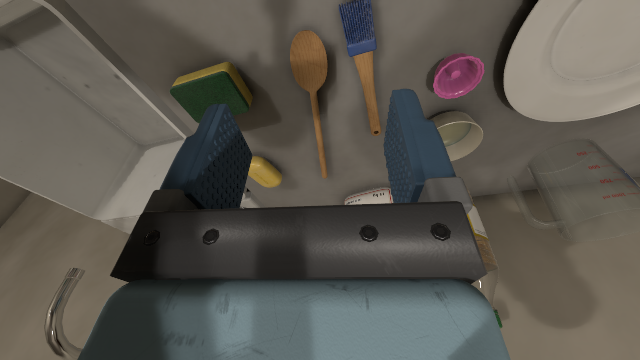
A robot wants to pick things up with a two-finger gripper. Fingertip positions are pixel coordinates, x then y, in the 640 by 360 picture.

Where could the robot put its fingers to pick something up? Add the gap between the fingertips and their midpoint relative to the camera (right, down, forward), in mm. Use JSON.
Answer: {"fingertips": [[423, 88], [487, 48]], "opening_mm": 82, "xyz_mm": [178, -147, 326]}

